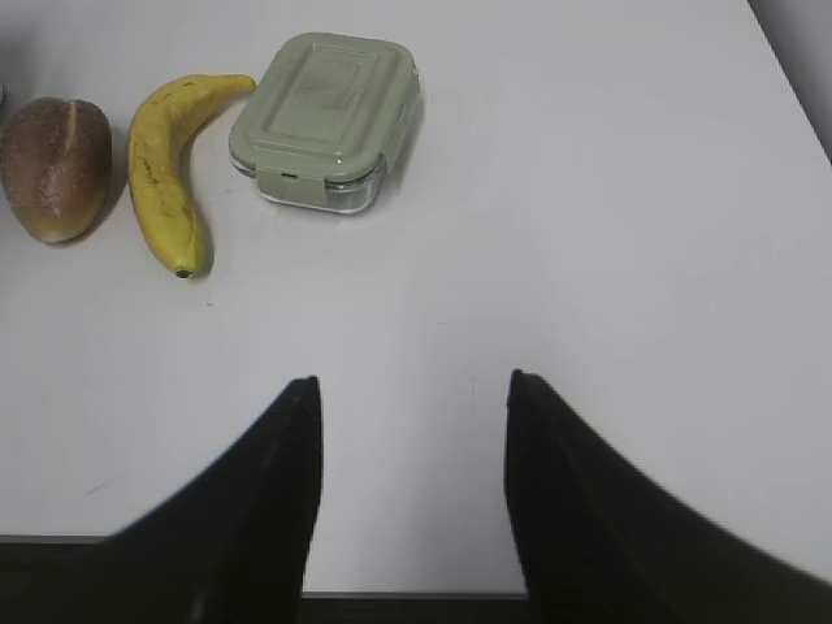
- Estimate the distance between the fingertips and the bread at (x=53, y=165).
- 382 mm
